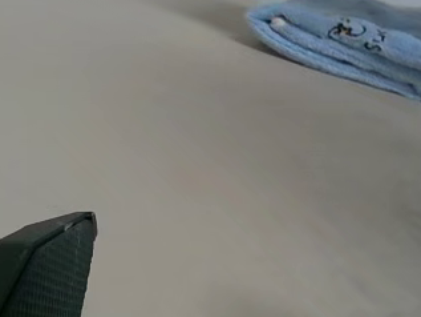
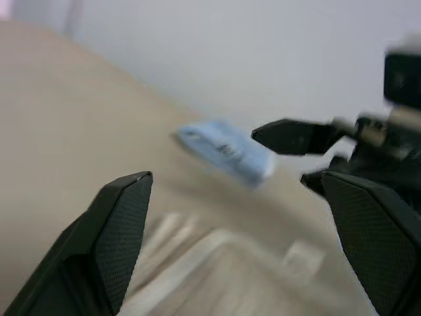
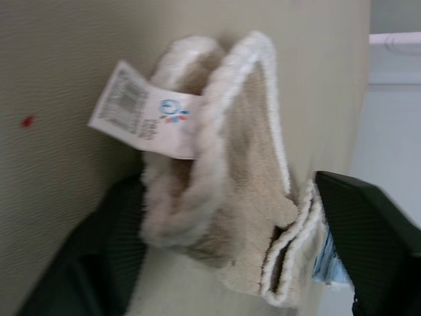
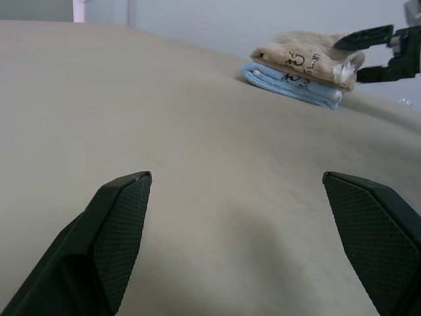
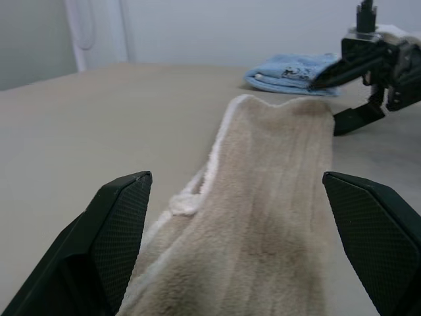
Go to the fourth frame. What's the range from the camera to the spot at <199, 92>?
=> ~33 cm
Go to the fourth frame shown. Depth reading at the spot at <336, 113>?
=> ~38 cm
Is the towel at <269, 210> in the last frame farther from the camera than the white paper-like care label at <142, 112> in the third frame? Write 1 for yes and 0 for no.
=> 1
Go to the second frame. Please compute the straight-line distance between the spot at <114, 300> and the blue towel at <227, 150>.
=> ~36 cm
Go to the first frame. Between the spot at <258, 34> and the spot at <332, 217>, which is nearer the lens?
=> the spot at <332, 217>
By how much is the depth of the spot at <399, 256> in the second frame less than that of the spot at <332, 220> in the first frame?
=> 14 cm
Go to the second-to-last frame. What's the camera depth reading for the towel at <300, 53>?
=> ~37 cm
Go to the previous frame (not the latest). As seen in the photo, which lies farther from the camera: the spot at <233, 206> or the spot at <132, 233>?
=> the spot at <233, 206>
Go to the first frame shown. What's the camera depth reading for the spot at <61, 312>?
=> ~8 cm
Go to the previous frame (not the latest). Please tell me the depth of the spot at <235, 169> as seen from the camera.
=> ~18 cm
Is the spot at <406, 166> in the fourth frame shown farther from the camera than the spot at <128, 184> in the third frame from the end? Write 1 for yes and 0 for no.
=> 1
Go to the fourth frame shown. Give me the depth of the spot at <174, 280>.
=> ~10 cm
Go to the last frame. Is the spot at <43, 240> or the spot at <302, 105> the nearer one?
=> the spot at <43, 240>
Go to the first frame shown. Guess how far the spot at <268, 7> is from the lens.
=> ~41 cm
